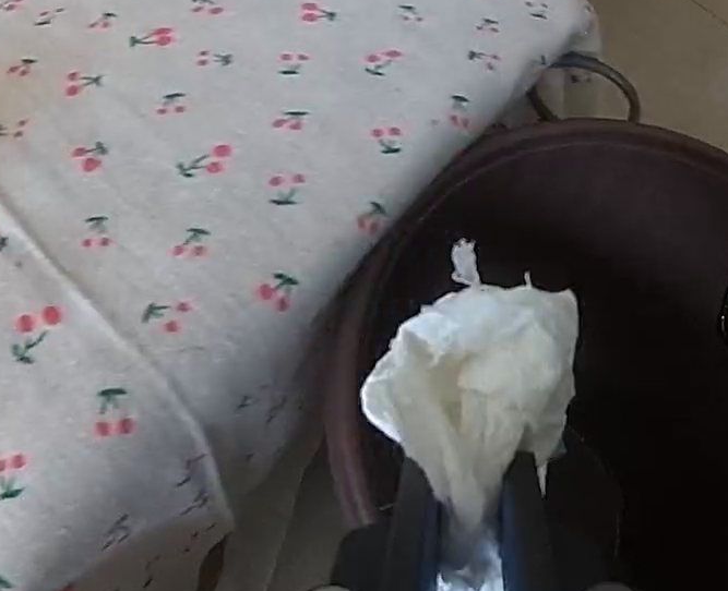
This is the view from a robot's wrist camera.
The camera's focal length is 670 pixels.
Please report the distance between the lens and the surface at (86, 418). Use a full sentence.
The depth of the surface at (86, 418) is 16.0 centimeters.
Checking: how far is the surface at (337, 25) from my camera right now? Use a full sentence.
Seen from the camera, the surface at (337, 25) lies at a depth of 25.2 centimeters.
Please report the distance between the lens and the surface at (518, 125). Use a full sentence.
Seen from the camera, the surface at (518, 125) lies at a depth of 27.0 centimeters.
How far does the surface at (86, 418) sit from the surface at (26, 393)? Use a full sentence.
Measured point to point, the surface at (26, 393) and the surface at (86, 418) are 2.1 centimeters apart.
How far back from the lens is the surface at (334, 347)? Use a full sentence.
From the viewpoint of this photo, the surface at (334, 347) is 21.8 centimeters away.
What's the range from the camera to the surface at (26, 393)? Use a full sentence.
The surface at (26, 393) appears at a camera distance of 16.3 centimeters.
